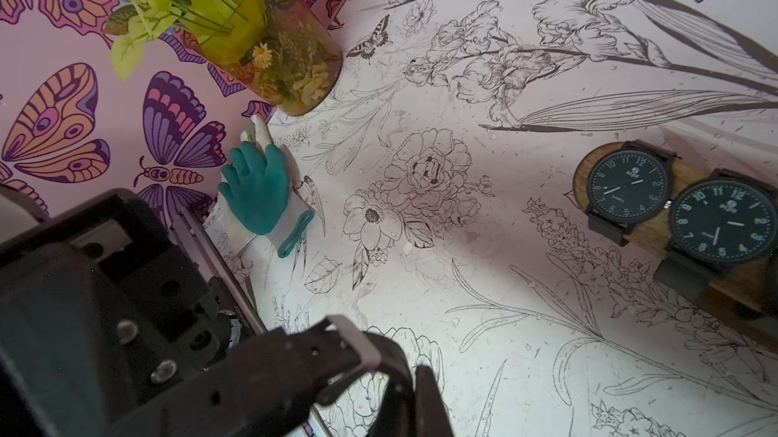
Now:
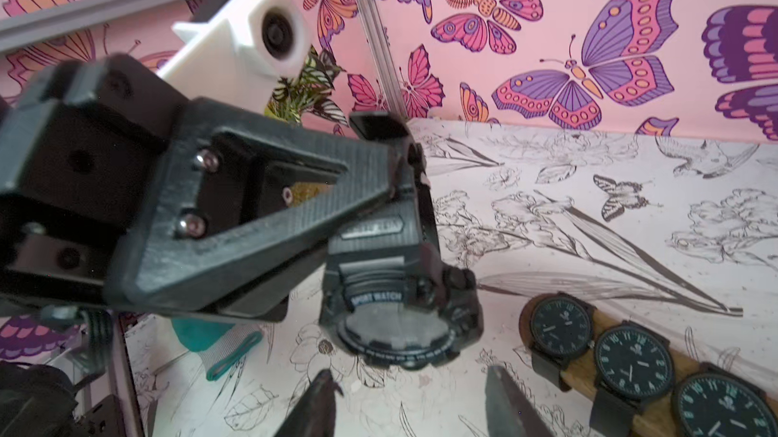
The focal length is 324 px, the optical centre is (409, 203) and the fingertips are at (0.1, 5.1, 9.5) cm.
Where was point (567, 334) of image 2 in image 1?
[636, 195]
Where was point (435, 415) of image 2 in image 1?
[486, 266]
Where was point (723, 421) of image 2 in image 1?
out of view
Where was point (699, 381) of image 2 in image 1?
out of view
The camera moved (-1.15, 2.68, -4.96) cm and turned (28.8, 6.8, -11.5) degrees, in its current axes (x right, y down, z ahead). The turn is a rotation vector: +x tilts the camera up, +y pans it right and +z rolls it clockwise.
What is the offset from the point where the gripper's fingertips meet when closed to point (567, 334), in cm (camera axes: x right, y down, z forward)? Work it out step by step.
In image 1: (636, 195)
Lens distortion: small, but non-square pixels can throw off triangulation
Depth by eye: about 21.8 cm
Right of the camera: about 10.6 cm
Down from the camera: about 8.2 cm
Offset = (right, down, depth) - fingertips = (10.6, 8.2, 21.8) - (0.1, 5.1, 9.5) = (10.5, 3.1, 12.3) cm
Would closing now pinch that exact spot? no
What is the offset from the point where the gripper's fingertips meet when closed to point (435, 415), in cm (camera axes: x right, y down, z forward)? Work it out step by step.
In image 1: (486, 266)
Lens distortion: small, but non-square pixels can throw off triangulation
Depth by eye: about 28.8 cm
Right of the camera: about 2.3 cm
Down from the camera: about 17.6 cm
Offset = (right, down, depth) - fingertips = (2.3, 17.6, 28.8) - (0.1, 5.1, 9.5) = (2.2, 12.5, 19.3) cm
Would closing now pinch that exact spot? no
